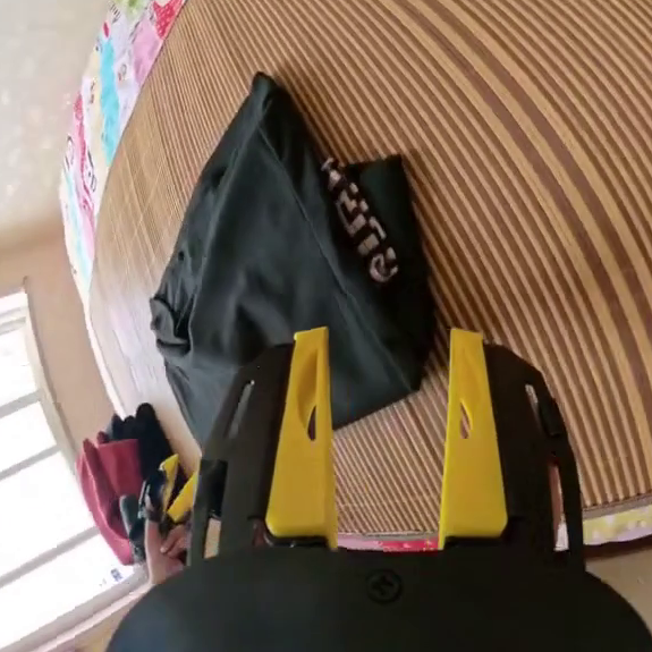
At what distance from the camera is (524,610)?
0.103 feet

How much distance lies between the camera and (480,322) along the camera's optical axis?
0.179 m

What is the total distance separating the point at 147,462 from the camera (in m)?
0.685

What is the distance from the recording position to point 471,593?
1.45 inches

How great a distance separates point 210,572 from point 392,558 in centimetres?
3.4

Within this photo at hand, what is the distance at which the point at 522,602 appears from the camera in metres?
0.033

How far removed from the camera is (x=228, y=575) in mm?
46

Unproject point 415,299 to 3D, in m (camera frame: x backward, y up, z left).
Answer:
(-0.192, 0.017, -0.056)

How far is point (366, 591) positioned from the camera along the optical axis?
0.041m

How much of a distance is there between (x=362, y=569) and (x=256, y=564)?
0.063 ft

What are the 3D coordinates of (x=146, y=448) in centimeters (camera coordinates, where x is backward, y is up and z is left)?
(-70.1, -29.3, 45.7)

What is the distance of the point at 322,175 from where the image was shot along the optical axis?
0.200m

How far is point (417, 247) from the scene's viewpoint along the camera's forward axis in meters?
0.190

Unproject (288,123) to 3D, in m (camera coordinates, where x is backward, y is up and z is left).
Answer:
(-0.213, 0.152, 0.033)

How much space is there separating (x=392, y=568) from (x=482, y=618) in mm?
18
